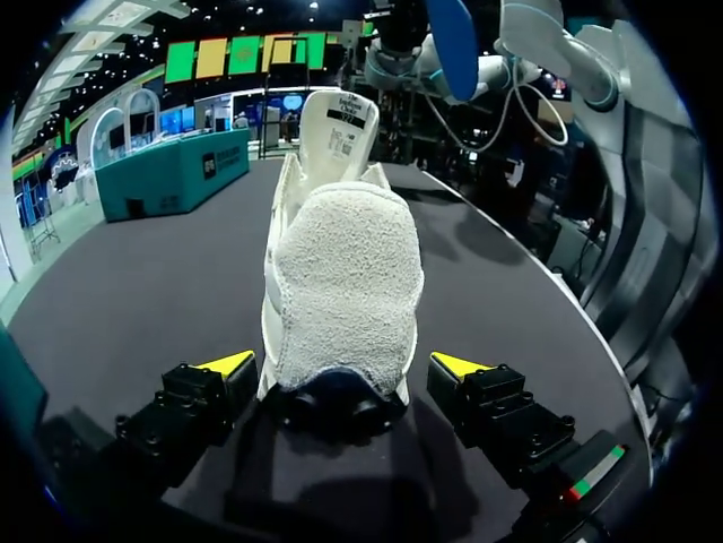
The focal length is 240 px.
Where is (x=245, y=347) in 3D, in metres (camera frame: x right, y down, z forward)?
(-0.080, 0.059, 0.161)

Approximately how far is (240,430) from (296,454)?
37mm

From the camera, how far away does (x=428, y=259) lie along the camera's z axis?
287 millimetres

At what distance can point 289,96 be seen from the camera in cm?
405.4

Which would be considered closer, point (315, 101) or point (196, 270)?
point (315, 101)

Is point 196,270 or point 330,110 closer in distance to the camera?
point 330,110

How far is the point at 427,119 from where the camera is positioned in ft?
6.60

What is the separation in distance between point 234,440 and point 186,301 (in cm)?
14.5

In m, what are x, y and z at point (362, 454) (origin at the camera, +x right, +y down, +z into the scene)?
(0.006, 0.104, 0.106)

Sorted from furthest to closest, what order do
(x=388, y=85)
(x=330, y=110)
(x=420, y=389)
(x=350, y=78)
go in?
(x=350, y=78) > (x=388, y=85) > (x=330, y=110) > (x=420, y=389)

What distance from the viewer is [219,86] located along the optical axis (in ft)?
11.91

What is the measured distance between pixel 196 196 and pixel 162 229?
10.4cm

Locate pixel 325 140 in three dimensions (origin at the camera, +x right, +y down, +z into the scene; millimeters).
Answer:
(-23, -111, 184)

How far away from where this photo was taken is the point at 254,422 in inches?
4.50

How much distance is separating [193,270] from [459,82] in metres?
0.38

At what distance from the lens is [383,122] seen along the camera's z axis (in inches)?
78.96

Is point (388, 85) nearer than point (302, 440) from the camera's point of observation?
No

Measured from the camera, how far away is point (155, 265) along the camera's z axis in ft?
0.76

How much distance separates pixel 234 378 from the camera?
0.08 m

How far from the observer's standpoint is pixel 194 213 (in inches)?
14.64

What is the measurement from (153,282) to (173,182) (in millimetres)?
236

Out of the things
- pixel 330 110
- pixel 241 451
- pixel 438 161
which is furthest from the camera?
pixel 438 161

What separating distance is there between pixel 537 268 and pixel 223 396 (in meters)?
0.41
